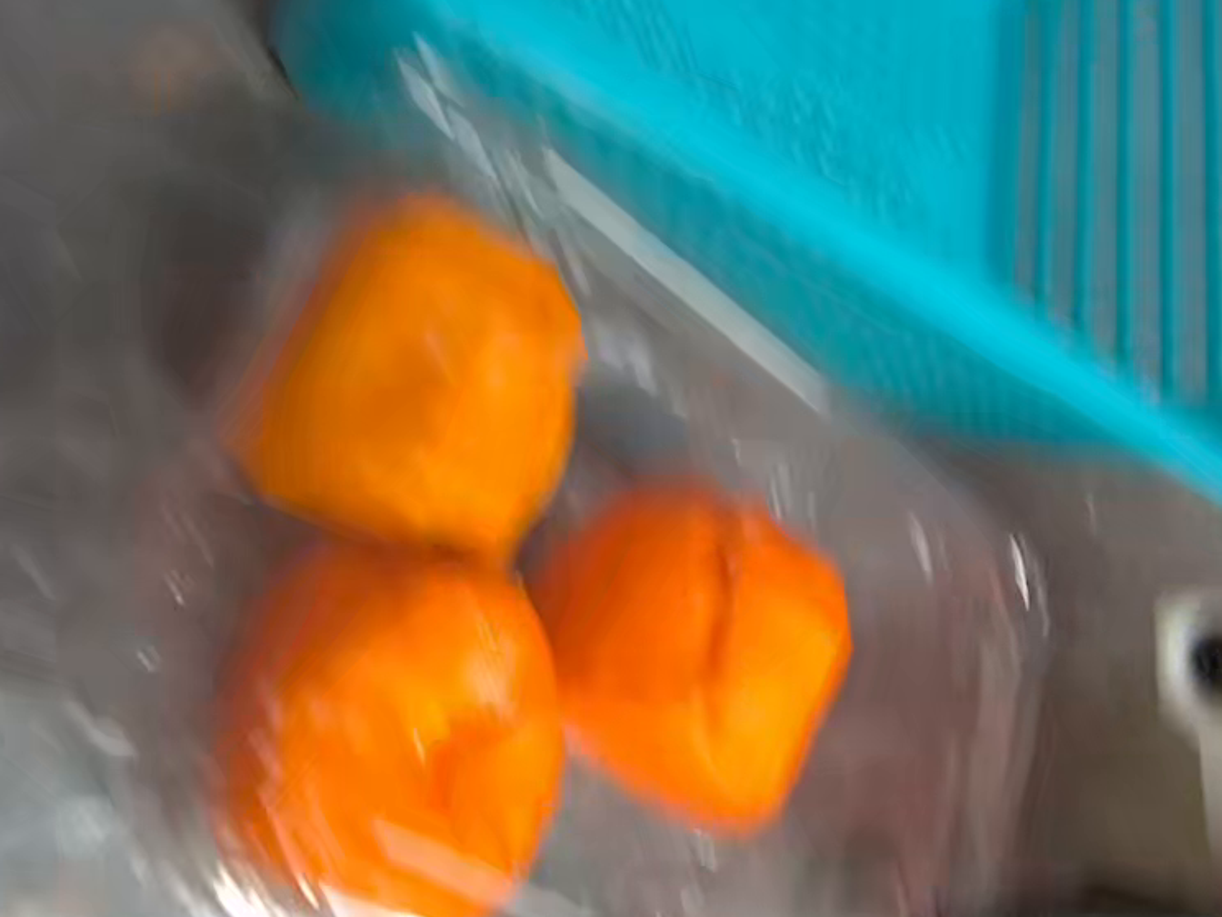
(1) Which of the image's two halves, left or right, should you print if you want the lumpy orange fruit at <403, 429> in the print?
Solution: Left
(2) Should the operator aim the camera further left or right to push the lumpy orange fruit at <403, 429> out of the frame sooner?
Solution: Right
